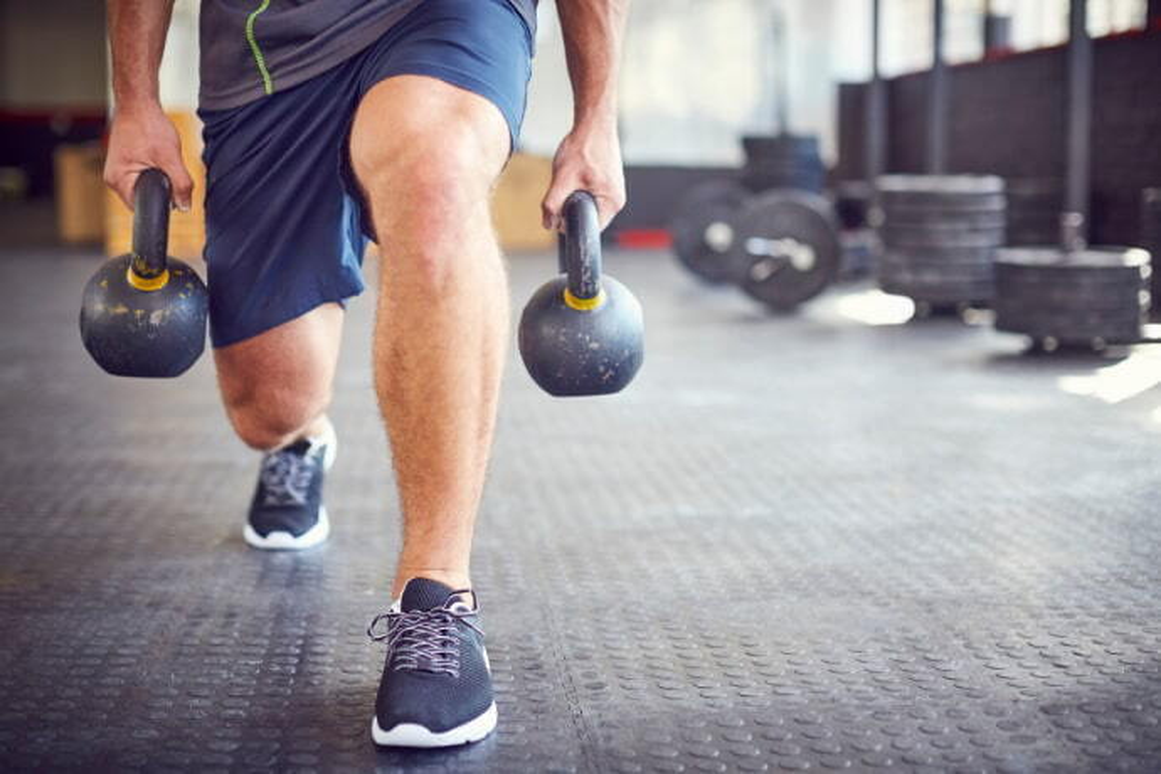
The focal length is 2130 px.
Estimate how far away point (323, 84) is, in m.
3.35
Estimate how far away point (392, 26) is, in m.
3.27
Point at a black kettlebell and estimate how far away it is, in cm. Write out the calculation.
Position in the image: (145, 298)
Endpoints: (140, 376), (153, 170)
Size in the image = √((153 − 140)² + (376 − 170)²) = 206 px
True size ≈ 32.8 cm
Depth = focal length × true size / size in the image = 2130 × 32.8 / 206 = 339.1 cm
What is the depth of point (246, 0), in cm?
336.4
